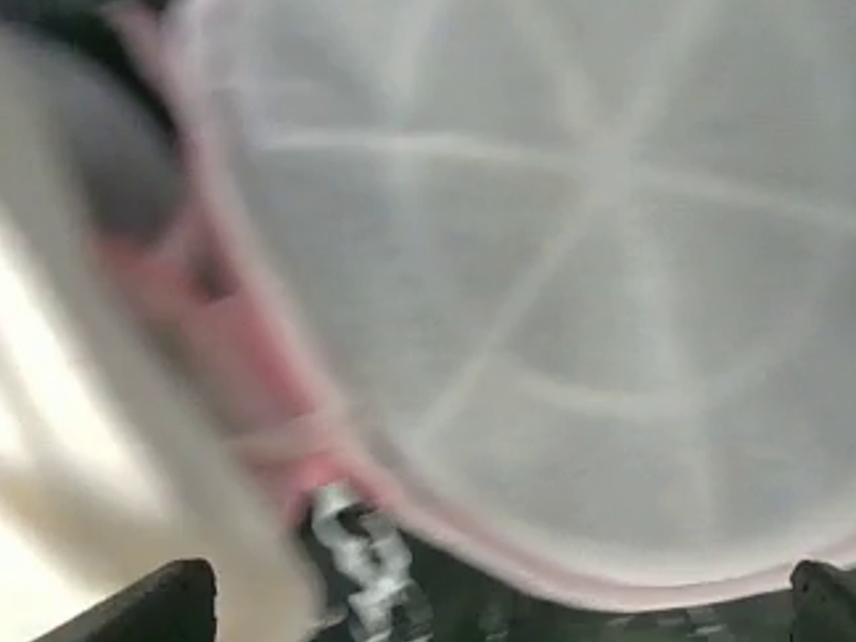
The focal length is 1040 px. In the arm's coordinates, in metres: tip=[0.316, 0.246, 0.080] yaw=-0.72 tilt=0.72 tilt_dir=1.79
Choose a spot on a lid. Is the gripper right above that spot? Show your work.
Lid: at (669, 167)
Spot straight below the gripper: (696, 427)
Error right in the picture: about -0.007 m
Error up in the picture: about 0.048 m
Picture right, in the arm's axes = (cos(yaw), sin(yaw)) = (cos(-0.72), sin(-0.72)) = (0.752, -0.659)
Picture up, in the arm's axes = (-sin(yaw), cos(yaw)) = (0.659, 0.752)
Move = error right * picture right + error up * picture up = -0.007 * (0.752, -0.659) + 0.048 * (0.659, 0.752) = (0.026, 0.041) m
Goal = tip + move = (0.316, 0.246) + (0.026, 0.041) = (0.342, 0.287) m
Length of the move = sqrt(0.026^2 + 0.041^2) = 0.049 m
Lined up (within 0.02 m)? 0.049 >= 0.02, so no
